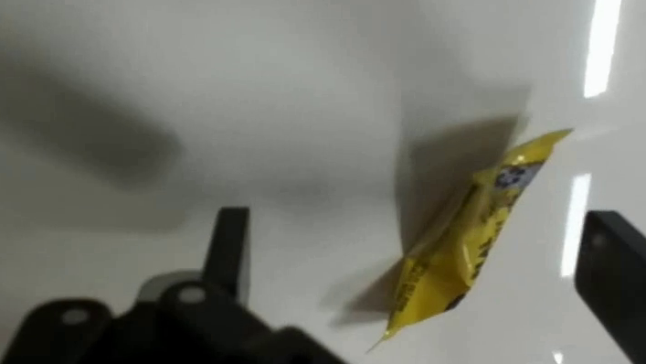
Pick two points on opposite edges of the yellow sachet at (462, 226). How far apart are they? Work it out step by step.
Real size ≈ 1.8 cm
Edge pixels: (442, 210), (490, 250)
Apparent size = √((490 - 442)² + (250 - 210)²) = 62 px
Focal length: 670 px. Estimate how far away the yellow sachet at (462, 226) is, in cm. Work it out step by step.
Depth = focal length · real size / apparent size = 670 · 1.8 / 62 = 19.5 cm
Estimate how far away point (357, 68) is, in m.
0.151
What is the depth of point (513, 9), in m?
0.147
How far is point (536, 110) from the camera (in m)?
0.174
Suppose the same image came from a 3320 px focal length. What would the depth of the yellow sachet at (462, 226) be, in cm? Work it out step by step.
Depth = focal length · real size / apparent size = 3320 · 1.8 / 62 = 96.4 cm
